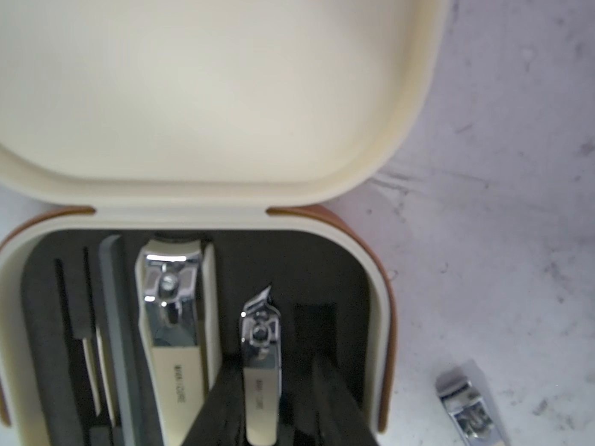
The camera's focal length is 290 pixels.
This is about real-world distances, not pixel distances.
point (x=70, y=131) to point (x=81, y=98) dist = 0.3 in
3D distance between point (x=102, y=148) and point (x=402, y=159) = 3.1 in
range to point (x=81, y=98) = 2.2 in
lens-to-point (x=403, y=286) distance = 3.9 in
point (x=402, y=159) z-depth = 3.5 in
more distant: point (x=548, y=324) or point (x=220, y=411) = point (x=548, y=324)
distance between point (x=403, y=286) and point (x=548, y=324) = 2.1 in
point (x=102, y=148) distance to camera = 2.4 in
